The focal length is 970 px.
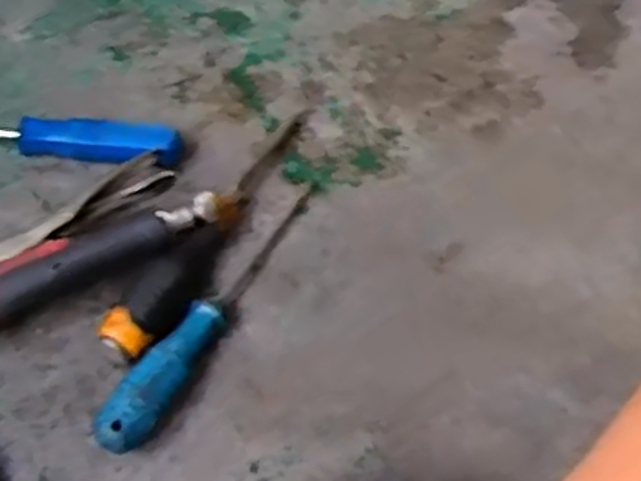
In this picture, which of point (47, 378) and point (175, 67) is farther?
point (175, 67)

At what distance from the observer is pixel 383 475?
523 millimetres

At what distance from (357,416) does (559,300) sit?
0.459 feet

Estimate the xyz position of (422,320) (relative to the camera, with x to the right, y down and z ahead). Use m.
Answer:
(0.058, 0.046, 0.566)

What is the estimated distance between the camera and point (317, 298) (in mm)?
563

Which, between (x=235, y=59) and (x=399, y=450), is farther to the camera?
(x=235, y=59)

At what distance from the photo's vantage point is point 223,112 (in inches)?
24.13

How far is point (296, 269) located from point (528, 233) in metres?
0.14

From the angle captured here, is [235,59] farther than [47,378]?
Yes

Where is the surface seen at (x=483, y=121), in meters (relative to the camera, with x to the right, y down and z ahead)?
(0.106, -0.078, 0.633)

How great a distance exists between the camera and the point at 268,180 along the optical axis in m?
0.59

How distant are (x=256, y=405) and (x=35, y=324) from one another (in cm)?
13.1

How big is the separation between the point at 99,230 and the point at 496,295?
0.763ft

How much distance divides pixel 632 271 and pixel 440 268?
0.381 ft

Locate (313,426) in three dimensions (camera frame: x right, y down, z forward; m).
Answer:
(-0.004, 0.099, 0.529)

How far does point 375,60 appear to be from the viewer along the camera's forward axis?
649 mm

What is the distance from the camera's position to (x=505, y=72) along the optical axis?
655 millimetres

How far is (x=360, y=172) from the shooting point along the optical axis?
0.60 m

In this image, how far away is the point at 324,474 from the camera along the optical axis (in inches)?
20.37

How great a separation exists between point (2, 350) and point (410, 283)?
0.769 feet

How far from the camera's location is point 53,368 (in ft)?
1.73
